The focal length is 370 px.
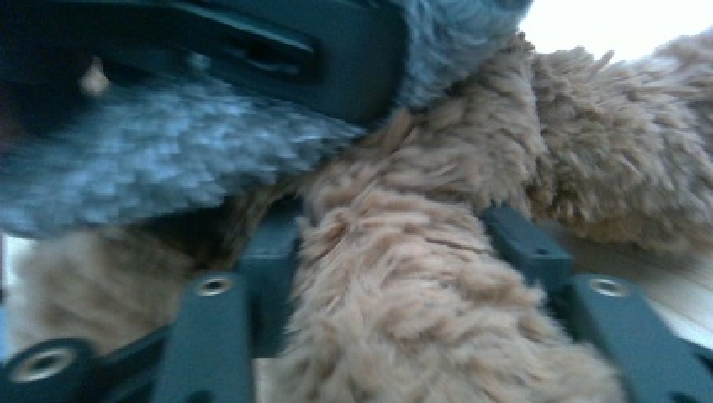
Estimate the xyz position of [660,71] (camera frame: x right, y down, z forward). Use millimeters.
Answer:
(80, -34, 96)

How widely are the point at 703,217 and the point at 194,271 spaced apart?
137mm

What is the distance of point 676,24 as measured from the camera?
23.3 cm

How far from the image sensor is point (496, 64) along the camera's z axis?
88 millimetres

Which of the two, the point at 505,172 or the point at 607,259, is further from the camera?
the point at 607,259

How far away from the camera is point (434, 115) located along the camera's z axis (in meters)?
0.086

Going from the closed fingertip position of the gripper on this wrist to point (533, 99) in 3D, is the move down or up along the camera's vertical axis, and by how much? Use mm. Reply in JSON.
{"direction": "up", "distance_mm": 31}

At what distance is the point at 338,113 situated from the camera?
9.4 centimetres

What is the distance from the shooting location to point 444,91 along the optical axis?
0.087 metres

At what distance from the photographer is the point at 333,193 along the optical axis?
0.080m

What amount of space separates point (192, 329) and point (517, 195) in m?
0.079

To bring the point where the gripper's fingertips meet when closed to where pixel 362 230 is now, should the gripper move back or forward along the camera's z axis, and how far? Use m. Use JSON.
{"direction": "back", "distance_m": 0.036}

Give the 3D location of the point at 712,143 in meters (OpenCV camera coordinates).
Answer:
(0.093, -0.015, 0.095)

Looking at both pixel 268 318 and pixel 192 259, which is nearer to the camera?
pixel 268 318

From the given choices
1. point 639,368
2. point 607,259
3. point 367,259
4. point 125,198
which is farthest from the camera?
point 607,259

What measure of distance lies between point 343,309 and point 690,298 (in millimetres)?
131

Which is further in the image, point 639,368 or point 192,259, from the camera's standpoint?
point 192,259

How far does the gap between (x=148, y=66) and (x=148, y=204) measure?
36 millimetres

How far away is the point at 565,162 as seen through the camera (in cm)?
9.9

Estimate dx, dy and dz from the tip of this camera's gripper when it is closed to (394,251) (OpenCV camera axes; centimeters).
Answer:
(-0.1, 0.3, -3.9)

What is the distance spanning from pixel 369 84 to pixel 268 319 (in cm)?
5.9

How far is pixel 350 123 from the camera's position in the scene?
8.5 cm

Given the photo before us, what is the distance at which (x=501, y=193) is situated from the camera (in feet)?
0.296

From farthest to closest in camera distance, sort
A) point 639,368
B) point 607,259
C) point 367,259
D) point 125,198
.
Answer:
point 607,259 > point 125,198 > point 367,259 > point 639,368

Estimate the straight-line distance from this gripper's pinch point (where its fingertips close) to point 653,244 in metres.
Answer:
0.085

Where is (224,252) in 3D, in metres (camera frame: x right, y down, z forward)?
(-0.035, 0.014, 0.098)
